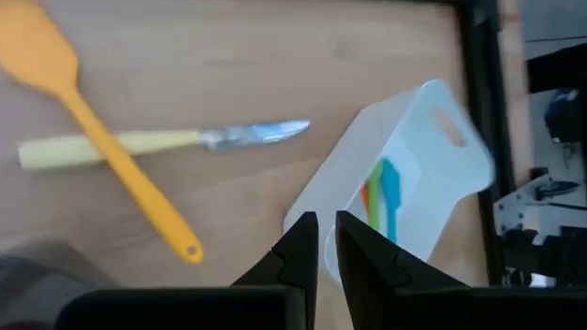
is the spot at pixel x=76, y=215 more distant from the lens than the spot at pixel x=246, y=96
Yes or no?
No.
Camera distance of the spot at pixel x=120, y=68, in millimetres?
Roughly 221 mm.
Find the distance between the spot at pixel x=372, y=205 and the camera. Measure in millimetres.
Its depth is about 278 mm.
